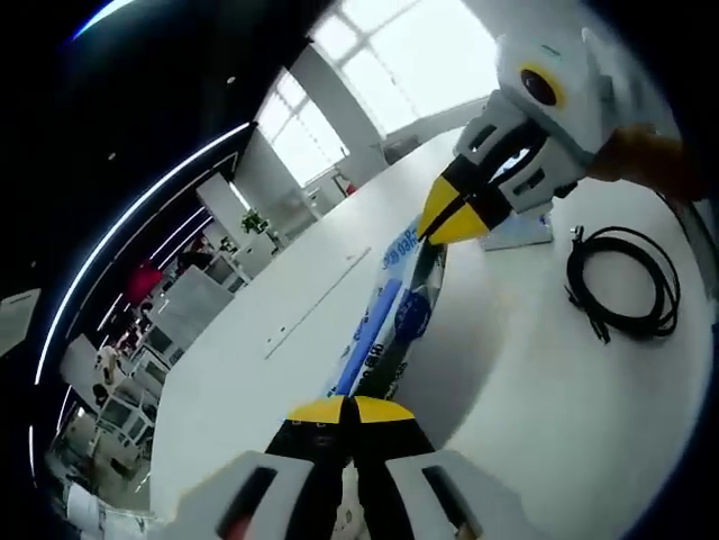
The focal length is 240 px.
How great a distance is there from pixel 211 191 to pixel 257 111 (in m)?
2.340

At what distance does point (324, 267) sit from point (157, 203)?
5.388 metres

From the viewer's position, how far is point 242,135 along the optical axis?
4095 mm

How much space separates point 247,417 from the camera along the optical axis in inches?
10.93

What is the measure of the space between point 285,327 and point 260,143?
16.707 ft

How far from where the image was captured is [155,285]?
2306mm

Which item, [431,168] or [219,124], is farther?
[219,124]

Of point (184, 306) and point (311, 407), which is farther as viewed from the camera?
point (184, 306)

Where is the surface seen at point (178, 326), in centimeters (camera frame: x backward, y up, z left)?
(-102.0, -22.0, 96.1)

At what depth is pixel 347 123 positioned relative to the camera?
2528 mm

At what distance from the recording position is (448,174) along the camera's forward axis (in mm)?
141

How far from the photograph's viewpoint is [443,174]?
0.144 meters

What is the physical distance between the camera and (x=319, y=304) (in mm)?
417

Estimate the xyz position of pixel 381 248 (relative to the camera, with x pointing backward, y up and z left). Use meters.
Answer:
(-0.449, 0.073, -0.050)

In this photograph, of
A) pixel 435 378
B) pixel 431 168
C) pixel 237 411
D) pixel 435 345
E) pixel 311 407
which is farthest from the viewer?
pixel 431 168

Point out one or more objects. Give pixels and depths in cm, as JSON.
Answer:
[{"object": "wipes pack", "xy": [388, 321], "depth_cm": 13.1}, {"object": "white desk", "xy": [528, 383], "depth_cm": 13.2}]

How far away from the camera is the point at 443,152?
839 millimetres

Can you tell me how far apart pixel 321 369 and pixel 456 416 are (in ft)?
0.579
